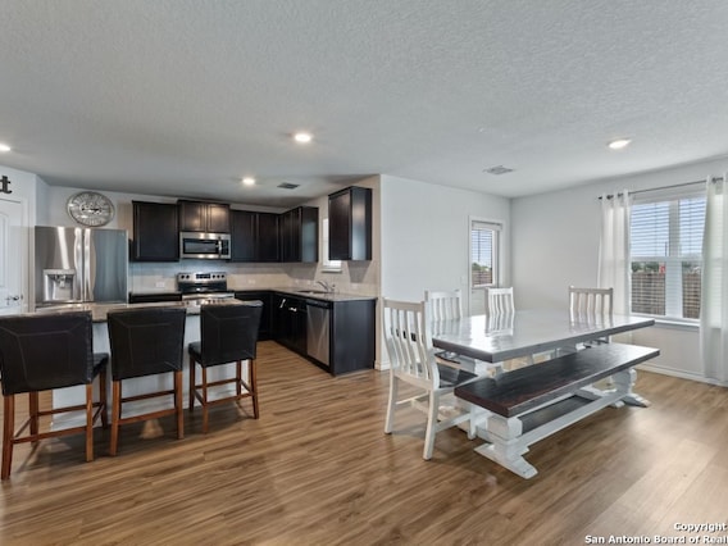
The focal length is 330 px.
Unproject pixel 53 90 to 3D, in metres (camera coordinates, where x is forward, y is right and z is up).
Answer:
(2.09, -2.04, 1.20)

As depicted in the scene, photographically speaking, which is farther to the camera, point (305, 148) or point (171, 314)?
point (305, 148)

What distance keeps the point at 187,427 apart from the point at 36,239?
3.34 meters

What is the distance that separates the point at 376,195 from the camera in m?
4.36

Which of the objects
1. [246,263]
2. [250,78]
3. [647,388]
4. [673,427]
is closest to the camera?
[250,78]

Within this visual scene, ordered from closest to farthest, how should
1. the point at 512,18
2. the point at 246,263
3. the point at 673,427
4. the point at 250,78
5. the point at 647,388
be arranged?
the point at 512,18, the point at 250,78, the point at 673,427, the point at 647,388, the point at 246,263

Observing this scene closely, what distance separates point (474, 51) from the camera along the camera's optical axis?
184 cm

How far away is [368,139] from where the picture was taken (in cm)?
308

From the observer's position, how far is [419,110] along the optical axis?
2.55m

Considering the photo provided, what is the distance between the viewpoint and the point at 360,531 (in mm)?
1665

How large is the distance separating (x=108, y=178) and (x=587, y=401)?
6016 mm

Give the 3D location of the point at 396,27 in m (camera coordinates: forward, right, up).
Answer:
(1.63, 0.15, 1.19)

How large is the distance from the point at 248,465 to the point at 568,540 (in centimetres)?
182

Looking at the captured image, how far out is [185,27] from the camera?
1577 millimetres

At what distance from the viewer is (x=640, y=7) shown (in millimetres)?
1563

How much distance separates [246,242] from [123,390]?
11.7 ft

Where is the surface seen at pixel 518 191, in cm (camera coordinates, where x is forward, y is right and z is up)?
(541, 243, 129)

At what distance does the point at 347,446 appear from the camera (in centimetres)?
244

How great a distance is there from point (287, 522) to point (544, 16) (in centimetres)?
278

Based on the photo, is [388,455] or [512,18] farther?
[388,455]

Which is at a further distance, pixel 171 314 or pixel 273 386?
pixel 273 386

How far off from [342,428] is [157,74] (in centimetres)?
279

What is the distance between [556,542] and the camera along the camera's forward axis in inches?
64.2
